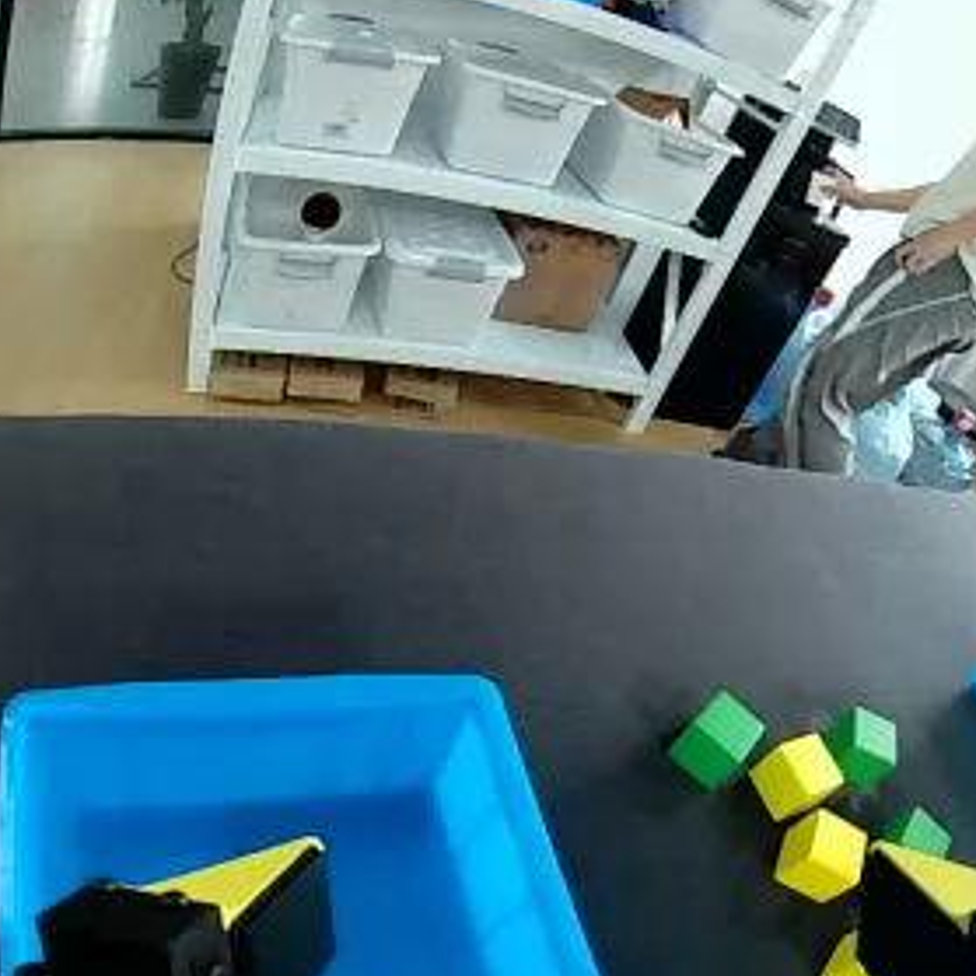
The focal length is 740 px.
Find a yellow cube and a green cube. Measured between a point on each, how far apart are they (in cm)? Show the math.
Yellow cube: pixel (820, 865), depth: about 30.9 cm
Green cube: pixel (718, 736), depth: about 33.6 cm
Difference across the image: about 7.3 cm
Depth difference = 33.6 - 30.9 = 2.7 cm
Straight-line distance = sqrt(difference across the image^2 + depth difference^2) = sqrt(7.3^2 + 2.7^2) = 7.8 cm
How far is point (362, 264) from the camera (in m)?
1.31
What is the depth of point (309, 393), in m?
1.47
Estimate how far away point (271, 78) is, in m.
1.14
